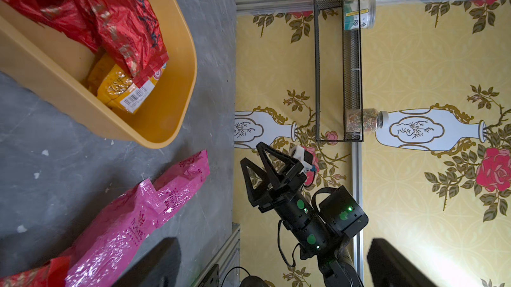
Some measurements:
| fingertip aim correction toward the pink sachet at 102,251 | Left by 15 cm / down by 9 cm |
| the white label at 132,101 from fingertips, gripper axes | Left by 16 cm / up by 0 cm / forward by 17 cm |
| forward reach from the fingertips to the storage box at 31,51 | 6 cm |
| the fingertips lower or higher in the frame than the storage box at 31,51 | Lower |
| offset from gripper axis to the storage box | Left by 13 cm / up by 7 cm |
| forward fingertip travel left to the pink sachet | 6 cm |
